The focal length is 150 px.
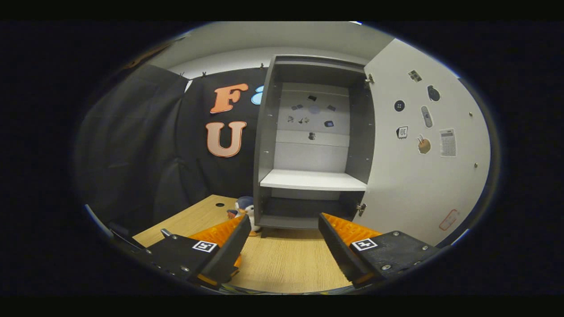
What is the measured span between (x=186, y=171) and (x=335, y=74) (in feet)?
3.82

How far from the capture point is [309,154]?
0.73m

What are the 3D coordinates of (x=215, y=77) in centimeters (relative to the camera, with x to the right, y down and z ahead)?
(-53.6, -74.4, 88.2)

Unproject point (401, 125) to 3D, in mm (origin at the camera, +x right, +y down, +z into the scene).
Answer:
(291, -94, 247)

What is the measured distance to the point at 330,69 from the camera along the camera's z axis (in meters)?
0.45

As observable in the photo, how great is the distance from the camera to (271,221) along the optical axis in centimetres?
49.8

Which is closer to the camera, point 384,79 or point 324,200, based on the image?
point 384,79

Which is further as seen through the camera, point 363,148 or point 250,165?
point 250,165

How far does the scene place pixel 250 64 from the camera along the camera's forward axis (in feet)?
2.98

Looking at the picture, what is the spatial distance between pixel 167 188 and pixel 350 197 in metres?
1.10

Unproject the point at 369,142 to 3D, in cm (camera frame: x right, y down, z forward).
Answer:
(31.8, -6.8, 44.4)

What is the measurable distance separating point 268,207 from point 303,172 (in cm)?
25.5

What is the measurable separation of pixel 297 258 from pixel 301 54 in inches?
33.19

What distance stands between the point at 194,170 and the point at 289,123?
78.0cm

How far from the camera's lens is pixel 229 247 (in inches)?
3.12

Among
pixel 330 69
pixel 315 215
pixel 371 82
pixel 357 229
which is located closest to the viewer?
pixel 357 229

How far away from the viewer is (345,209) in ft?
2.01

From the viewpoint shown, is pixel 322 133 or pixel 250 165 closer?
pixel 322 133

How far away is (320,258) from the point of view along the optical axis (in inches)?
14.20

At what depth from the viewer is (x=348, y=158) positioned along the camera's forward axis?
690mm

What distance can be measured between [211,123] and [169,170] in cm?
47.4

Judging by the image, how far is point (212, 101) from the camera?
886 mm

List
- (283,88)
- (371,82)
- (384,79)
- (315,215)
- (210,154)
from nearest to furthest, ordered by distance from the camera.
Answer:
(384,79), (371,82), (315,215), (283,88), (210,154)
